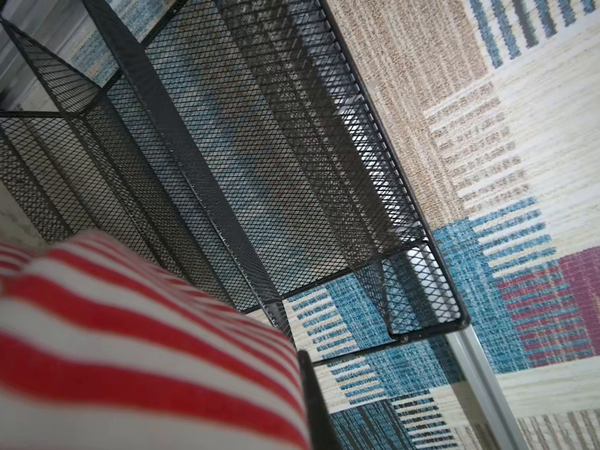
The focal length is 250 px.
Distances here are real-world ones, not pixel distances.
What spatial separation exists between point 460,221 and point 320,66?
21.8 cm

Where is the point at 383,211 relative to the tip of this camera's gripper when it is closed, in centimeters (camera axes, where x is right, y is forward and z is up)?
(9.1, 17.5, 6.2)

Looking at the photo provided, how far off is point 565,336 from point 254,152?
1.367 feet

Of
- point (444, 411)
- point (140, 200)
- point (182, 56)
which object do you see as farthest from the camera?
point (444, 411)

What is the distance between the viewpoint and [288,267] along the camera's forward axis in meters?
0.343

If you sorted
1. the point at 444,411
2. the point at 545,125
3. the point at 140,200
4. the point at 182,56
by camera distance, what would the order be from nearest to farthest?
the point at 545,125 → the point at 182,56 → the point at 140,200 → the point at 444,411

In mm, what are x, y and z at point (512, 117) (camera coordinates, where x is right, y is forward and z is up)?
(207, 248, 98)

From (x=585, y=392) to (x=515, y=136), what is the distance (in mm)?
309

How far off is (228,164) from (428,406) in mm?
431

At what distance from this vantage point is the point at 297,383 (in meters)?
0.077

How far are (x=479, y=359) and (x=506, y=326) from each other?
0.057 meters

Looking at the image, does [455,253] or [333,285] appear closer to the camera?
[455,253]

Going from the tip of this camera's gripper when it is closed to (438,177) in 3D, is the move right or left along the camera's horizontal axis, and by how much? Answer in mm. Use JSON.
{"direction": "right", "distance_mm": 154}

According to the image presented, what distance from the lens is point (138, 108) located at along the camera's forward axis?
306 millimetres

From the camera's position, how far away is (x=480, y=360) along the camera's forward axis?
0.296m

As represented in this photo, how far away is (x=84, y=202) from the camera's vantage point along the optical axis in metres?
0.348

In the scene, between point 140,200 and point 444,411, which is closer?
point 140,200

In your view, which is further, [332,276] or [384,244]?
[332,276]

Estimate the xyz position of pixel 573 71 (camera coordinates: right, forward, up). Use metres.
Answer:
(0.246, 0.229, 0.129)

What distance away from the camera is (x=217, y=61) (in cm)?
27.8

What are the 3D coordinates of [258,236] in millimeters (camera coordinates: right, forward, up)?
(-57, 339, -13)

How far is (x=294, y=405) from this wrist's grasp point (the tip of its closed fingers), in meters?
0.027

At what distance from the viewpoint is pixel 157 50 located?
282 mm

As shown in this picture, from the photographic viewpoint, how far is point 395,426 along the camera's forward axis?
406 mm

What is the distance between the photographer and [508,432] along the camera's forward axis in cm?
32.3

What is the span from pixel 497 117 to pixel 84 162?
48.9 centimetres

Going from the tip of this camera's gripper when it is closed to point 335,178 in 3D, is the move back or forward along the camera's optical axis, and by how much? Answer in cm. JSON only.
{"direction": "forward", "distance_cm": 18.5}
